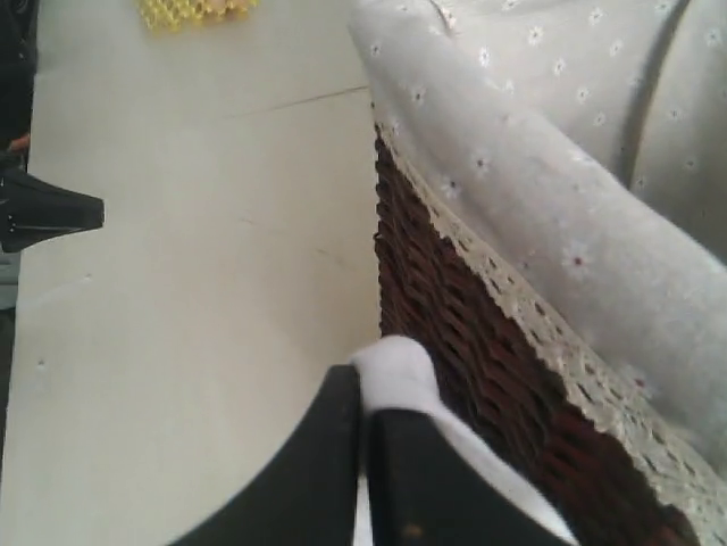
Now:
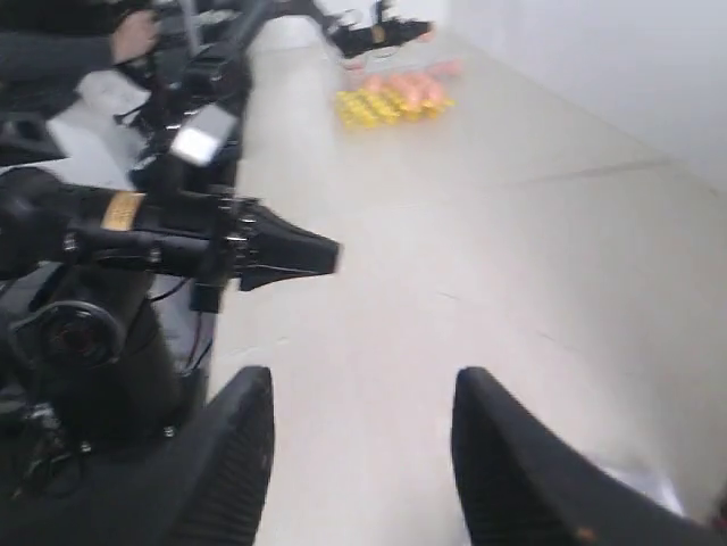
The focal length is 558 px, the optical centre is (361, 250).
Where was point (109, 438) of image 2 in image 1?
out of view
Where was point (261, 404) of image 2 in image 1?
on the gripper
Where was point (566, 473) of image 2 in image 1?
on the gripper
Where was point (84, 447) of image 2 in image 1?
out of view
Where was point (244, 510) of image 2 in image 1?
on the gripper
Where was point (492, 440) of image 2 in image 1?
on the gripper
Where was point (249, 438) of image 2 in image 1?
on the gripper
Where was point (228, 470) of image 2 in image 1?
on the gripper
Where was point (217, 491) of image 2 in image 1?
on the gripper
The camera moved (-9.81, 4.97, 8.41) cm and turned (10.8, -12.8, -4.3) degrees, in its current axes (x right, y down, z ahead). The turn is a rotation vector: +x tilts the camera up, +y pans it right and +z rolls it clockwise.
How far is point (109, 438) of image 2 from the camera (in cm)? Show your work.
Same point in image 1: out of view, so can't triangulate
Depth by eye ~ 48.4 cm
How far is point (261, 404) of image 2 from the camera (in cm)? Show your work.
Same point in image 1: it moves with the camera, so can't triangulate
Depth by eye ~ 10.3 cm
